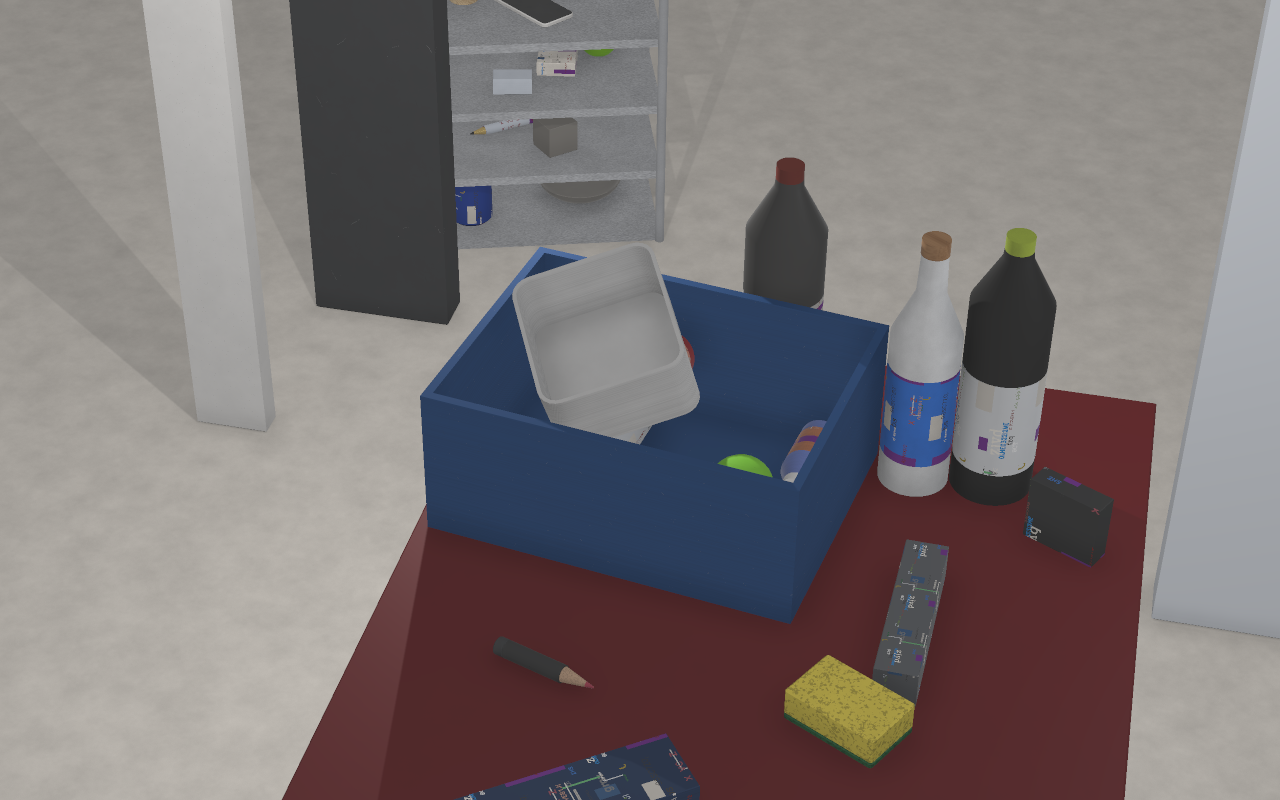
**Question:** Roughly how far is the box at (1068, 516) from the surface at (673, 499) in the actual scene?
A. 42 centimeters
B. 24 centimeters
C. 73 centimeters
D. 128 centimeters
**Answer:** A

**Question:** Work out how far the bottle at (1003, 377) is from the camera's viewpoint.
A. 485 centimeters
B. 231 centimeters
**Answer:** B

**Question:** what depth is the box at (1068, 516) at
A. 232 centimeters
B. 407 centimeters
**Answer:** A

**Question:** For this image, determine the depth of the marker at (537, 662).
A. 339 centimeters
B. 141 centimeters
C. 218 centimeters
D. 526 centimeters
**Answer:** C

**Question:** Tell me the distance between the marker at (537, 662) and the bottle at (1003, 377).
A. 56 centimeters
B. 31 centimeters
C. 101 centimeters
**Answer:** A

